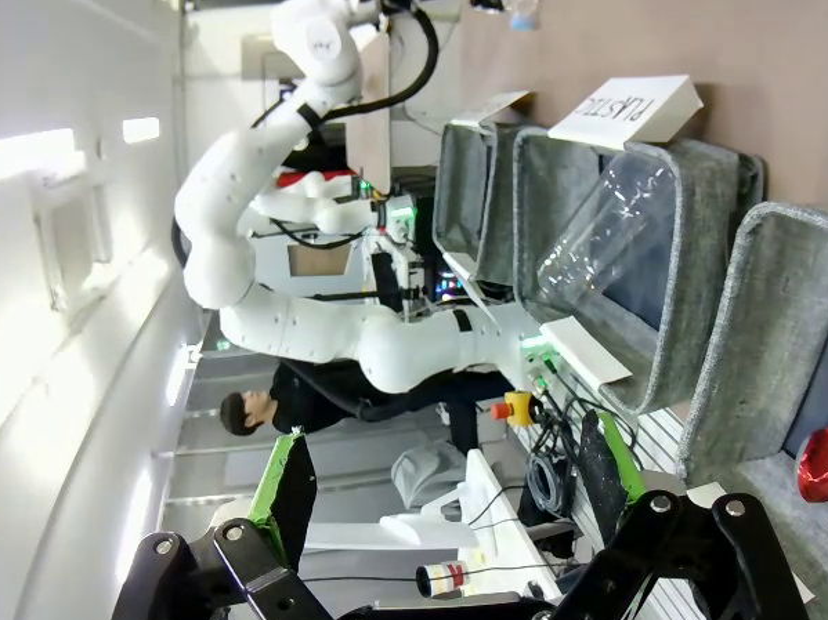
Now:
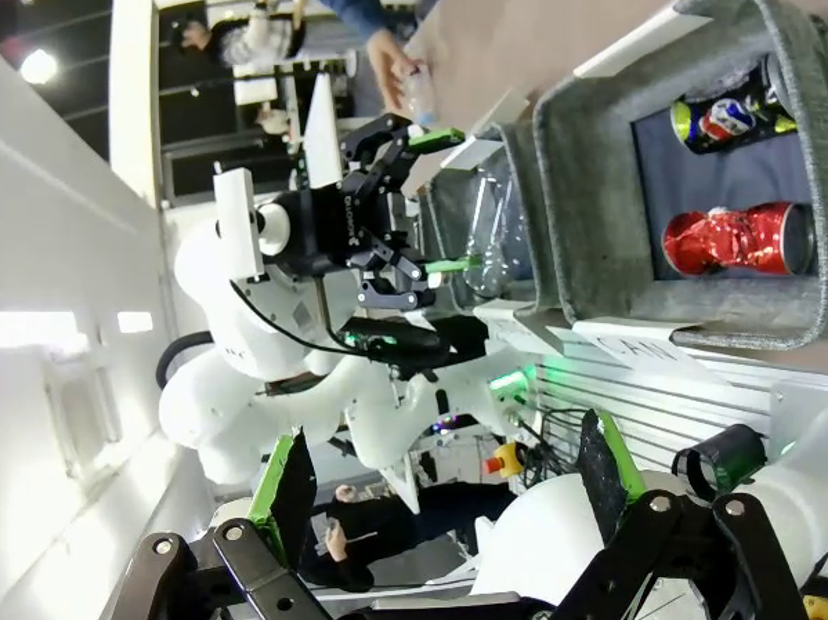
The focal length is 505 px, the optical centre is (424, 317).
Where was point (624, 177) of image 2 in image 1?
[813, 323]
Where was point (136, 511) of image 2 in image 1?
[120, 336]
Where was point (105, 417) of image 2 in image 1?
[97, 238]
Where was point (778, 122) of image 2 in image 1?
out of view
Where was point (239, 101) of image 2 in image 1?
out of view
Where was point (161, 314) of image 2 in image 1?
[170, 119]
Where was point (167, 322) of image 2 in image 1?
[176, 125]
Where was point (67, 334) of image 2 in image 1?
[62, 155]
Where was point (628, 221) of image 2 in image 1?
[790, 376]
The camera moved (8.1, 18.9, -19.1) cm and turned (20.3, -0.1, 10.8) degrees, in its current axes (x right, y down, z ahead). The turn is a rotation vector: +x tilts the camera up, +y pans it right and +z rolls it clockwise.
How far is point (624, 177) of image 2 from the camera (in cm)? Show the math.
Same point in image 1: (813, 323)
Lens distortion: too large to triangulate
Depth by eye ~ 46.1 cm
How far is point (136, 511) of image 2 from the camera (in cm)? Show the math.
Same point in image 1: (120, 336)
Lens distortion: too large to triangulate
Depth by eye ~ 291.9 cm
